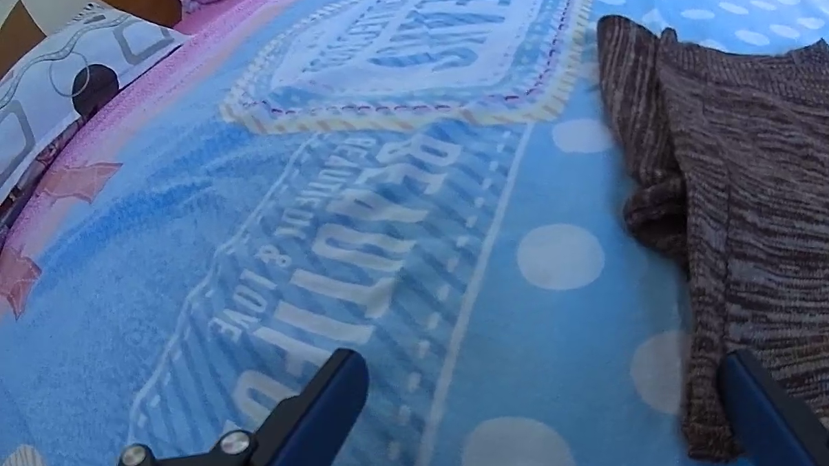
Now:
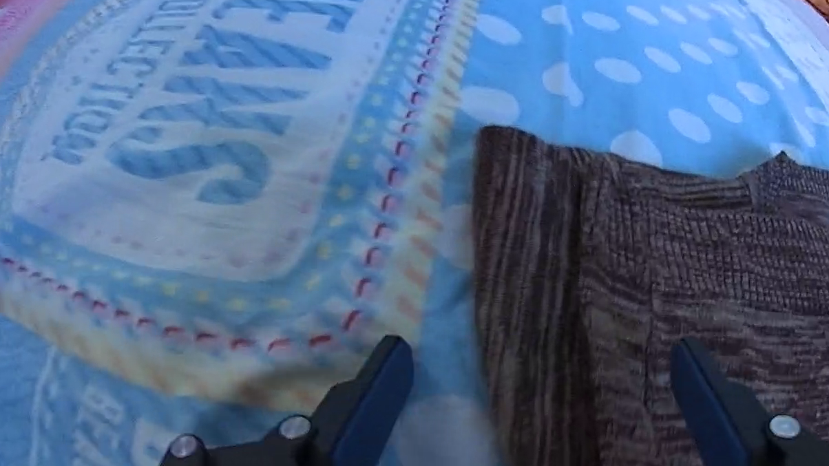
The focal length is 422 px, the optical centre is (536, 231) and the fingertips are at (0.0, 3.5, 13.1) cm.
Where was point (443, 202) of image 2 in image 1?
[581, 61]
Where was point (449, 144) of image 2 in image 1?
[584, 42]
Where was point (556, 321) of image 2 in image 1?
[646, 83]
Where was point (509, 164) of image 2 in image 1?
[615, 29]
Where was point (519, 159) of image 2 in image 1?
[620, 27]
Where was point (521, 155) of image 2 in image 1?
[621, 25]
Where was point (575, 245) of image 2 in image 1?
[655, 58]
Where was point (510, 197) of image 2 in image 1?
[616, 39]
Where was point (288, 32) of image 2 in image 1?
[472, 9]
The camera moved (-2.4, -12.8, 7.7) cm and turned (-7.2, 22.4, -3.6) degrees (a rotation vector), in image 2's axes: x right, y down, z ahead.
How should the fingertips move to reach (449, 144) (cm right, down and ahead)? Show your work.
In image 1: (584, 42)
Lens distortion: too large to triangulate
Estimated depth ≈ 16.5 cm
Right of the camera = (x - centre x) · depth / focal length = (449 - 536) · 16.5 / 422 = -3.4 cm
Down from the camera = (y - centre y) · depth / focal length = (144 - 231) · 16.5 / 422 = -3.4 cm
From the fingertips = (right, down, depth) - fingertips = (-3.4, -3.4, 16.5) - (0.0, 3.5, 13.1) = (-3.4, -6.9, 3.4) cm
If I closed now, would that point be between the fingertips? no
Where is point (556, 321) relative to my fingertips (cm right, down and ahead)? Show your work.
In image 1: (646, 83)
Lens distortion: small
Corrected for the turn = (646, 83) rotated by (7.2, -22.4, 3.6) degrees = (490, 27)
Parallax in y = 27 - 321 = -294 px
Pixels from centre = 27 - 231 = -204 px
Depth = (focal length · move down - pixels from centre · move ahead) / parallax = (422 · (-12.8) - (-204) · 7.7) / (-294) = (-5401.6 - (-1570.8)) / (-294) = -3830.8 / (-294) = 13.0 cm
Right of the camera = (x - centre x) · depth / focal length = (556 - 536) · 13.0 / 422 = 0.6 cm
Down from the camera = (y - centre y) · depth / focal length = (321 - 231) · 13.0 / 422 = 2.8 cm
From the fingertips = (right, down, depth) - fingertips = (0.6, 2.8, 13.0) - (0.0, 3.5, 13.1) = (0.6, -0.7, -0.1) cm
If I closed now, would that point be between the fingertips? yes
